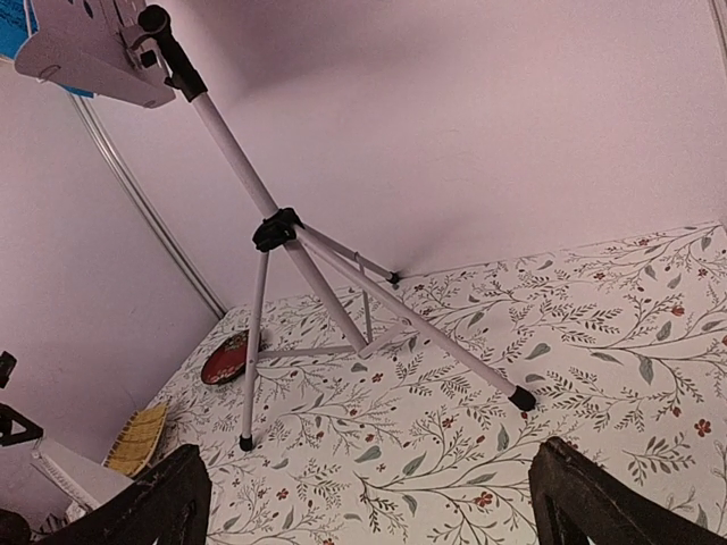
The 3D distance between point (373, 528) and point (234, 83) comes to 0.675 metres.
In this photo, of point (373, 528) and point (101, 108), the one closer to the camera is point (373, 528).
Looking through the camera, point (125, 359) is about 0.820 metres away.
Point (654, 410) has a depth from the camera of 0.269 metres.
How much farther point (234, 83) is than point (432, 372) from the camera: 0.118 metres.
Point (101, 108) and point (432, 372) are 0.978 metres apart.
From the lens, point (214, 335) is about 0.931 metres away.
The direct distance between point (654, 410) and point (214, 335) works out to 0.929 metres.
